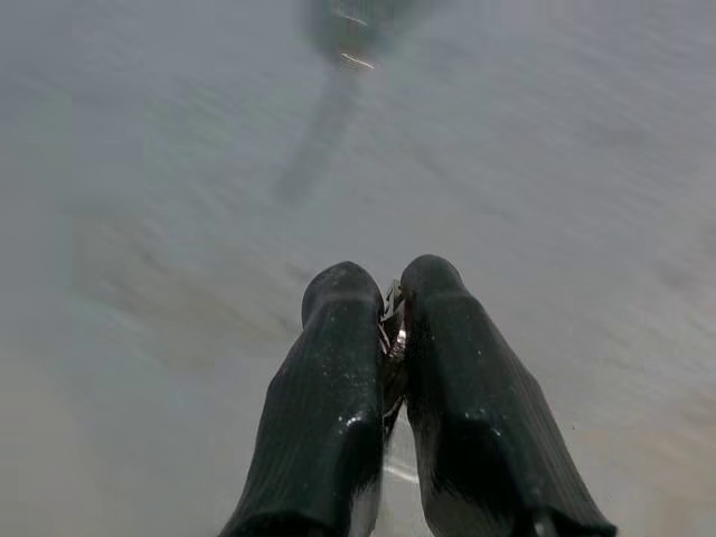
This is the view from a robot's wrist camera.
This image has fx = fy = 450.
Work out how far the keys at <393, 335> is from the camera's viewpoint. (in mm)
Approx. 83 mm

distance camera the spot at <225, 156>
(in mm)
Approx. 168 mm

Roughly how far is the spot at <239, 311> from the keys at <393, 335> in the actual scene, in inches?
Approx. 4.9 in

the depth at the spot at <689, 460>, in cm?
Approx. 16.1 cm

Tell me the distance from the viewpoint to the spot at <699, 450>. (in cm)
Approx. 16.0 cm

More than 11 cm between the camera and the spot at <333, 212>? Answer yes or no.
Yes

